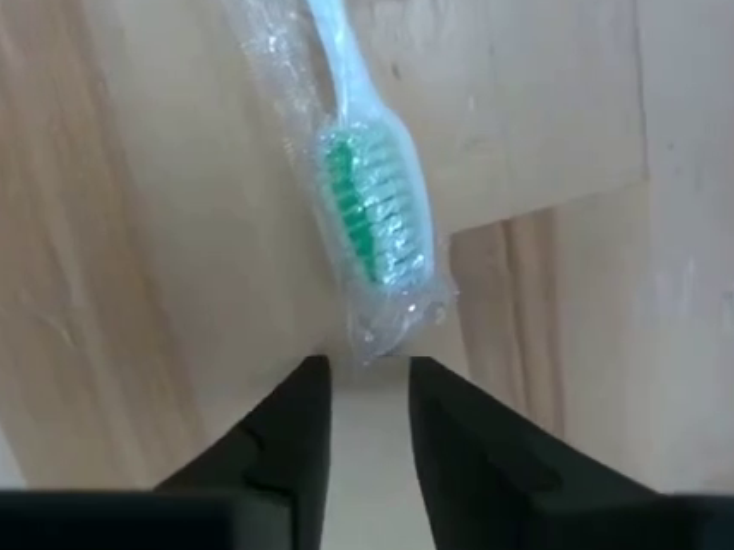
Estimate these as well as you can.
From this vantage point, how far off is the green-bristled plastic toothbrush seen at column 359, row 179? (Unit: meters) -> That's 0.094 meters.
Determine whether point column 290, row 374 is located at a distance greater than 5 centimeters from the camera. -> yes
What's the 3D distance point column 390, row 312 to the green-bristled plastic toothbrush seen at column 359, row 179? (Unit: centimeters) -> Estimated: 2.5 centimeters.
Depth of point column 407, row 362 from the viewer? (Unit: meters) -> Roughly 0.107 meters.
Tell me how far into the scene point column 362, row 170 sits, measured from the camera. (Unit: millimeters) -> Around 94 millimeters.
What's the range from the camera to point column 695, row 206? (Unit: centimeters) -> The camera is 11.5 centimeters from point column 695, row 206.
